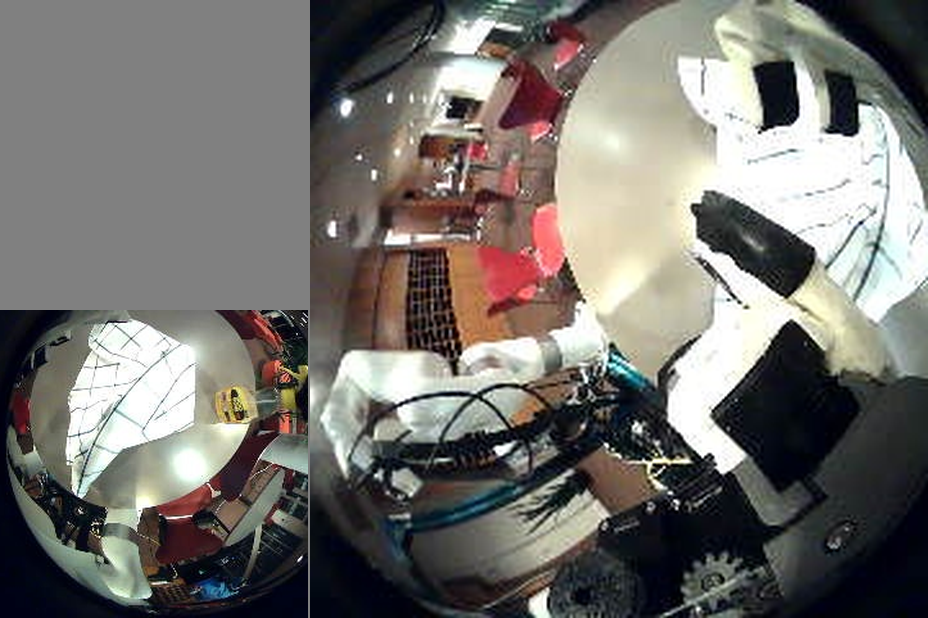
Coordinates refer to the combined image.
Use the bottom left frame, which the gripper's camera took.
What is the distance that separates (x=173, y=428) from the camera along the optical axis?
0.644 ft

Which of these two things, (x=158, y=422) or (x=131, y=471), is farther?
(x=131, y=471)

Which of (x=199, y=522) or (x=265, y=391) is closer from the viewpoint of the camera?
(x=265, y=391)

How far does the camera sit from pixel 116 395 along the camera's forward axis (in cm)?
16.6

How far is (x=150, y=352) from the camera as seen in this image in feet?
0.39

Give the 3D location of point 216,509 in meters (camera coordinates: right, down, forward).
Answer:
(1.171, 1.017, 1.685)

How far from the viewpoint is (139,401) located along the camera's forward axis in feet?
0.42

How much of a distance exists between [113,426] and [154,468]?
14.7 centimetres

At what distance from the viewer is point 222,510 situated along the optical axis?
184.9cm

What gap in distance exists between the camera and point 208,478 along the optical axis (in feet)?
0.90

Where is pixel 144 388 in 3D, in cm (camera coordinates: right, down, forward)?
(-2.2, -10.9, 12.1)

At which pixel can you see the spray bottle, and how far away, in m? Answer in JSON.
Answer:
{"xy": [259, 400], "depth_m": 0.074}

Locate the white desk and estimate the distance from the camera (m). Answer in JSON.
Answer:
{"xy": [176, 467], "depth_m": 0.252}

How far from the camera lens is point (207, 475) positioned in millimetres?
269

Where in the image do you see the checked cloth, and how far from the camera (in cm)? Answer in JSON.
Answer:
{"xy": [131, 393], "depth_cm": 11.6}

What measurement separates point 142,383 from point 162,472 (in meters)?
0.20

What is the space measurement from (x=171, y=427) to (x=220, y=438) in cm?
15.7

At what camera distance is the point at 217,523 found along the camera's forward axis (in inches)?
43.79

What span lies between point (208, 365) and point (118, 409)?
274mm

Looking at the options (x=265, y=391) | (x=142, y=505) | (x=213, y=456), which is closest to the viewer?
(x=265, y=391)
